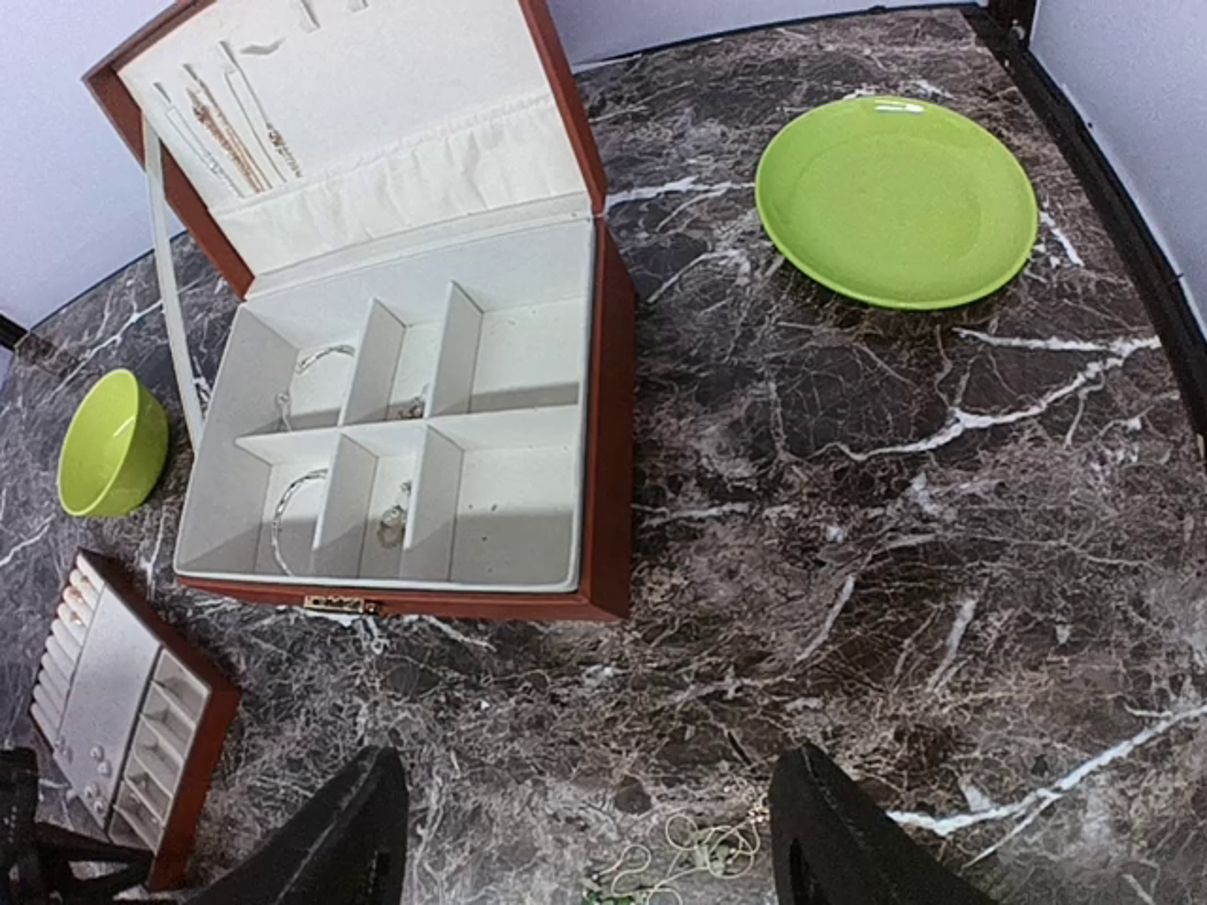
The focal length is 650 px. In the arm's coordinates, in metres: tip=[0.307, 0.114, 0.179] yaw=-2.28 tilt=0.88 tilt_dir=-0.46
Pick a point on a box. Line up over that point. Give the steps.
Box: pixel (383, 168)
Where the gripper would land: (710, 734)
Offset right in the picture ≈ -0.127 m
Offset up in the picture ≈ 0.254 m
Picture right, in the arm's axes = (cos(yaw), sin(yaw)) = (cos(-2.28), sin(-2.28)) = (-0.651, -0.759)
Picture up, in the arm's axes = (-sin(yaw), cos(yaw)) = (0.759, -0.651)
Move = offset right × picture right + offset up × picture up = -0.127 × (-0.651, -0.759) + 0.254 × (0.759, -0.651) = (0.275, -0.069) m
Goal = tip + move = (0.307, 0.114) + (0.275, -0.069) = (0.582, 0.045) m
Distance to move = √(0.275² + (-0.069)²) = 0.284 m
Lined up before moving (within 0.02 m)? 0.284 ≥ 0.02, so no
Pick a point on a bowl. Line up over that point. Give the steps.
Bowl: pixel (132, 444)
Where the gripper would land: (710, 734)
Offset right in the picture ≈ -0.356 m
Offset up in the picture ≈ 0.157 m
Picture right, in the arm's axes = (cos(yaw), sin(yaw)) = (cos(-2.28), sin(-2.28)) = (-0.651, -0.759)
Picture up, in the arm's axes = (-sin(yaw), cos(yaw)) = (0.759, -0.651)
Move = offset right × picture right + offset up × picture up = -0.356 × (-0.651, -0.759) + 0.157 × (0.759, -0.651) = (0.351, 0.168) m
Goal = tip + move = (0.307, 0.114) + (0.351, 0.168) = (0.658, 0.282) m
Distance to move = √(0.351² + 0.168²) = 0.389 m
Lined up before moving (within 0.02 m)? 0.389 ≥ 0.02, so no
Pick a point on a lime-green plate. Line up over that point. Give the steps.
Lime-green plate: pixel (887, 197)
Where the gripper would land: (710, 734)
Offset right in the picture ≈ 0.118 m
Offset up in the picture ≈ 0.251 m
Picture right, in the arm's axes = (cos(yaw), sin(yaw)) = (cos(-2.28), sin(-2.28)) = (-0.651, -0.759)
Picture up, in the arm's axes = (-sin(yaw), cos(yaw)) = (0.759, -0.651)
Move = offset right × picture right + offset up × picture up = 0.118 × (-0.651, -0.759) + 0.251 × (0.759, -0.651) = (0.114, -0.253) m
Goal = tip + move = (0.307, 0.114) + (0.114, -0.253) = (0.421, -0.139) m
Distance to move = √(0.114² + (-0.253)²) = 0.277 m
Lined up before moving (within 0.02 m)? 0.277 ≥ 0.02, so no
